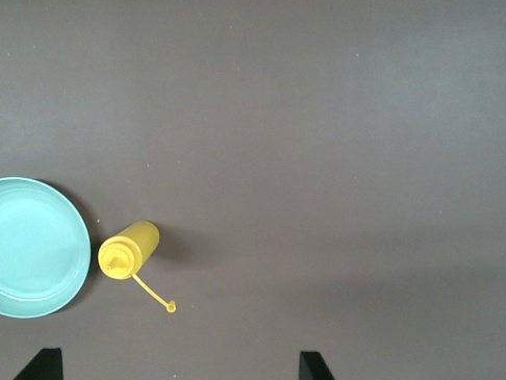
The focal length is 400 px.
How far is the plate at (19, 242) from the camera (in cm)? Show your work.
Actual span ≈ 19.6 cm
Opposite edges: (19, 177), (19, 317)
Span in pixels = 317 − 177 = 140 px
Depth = focal length × actual span / span in pixels = 400 × 19.6 / 140 = 56.0 cm
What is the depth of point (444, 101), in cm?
53.7
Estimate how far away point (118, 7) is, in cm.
53.0
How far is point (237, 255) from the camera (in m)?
0.571
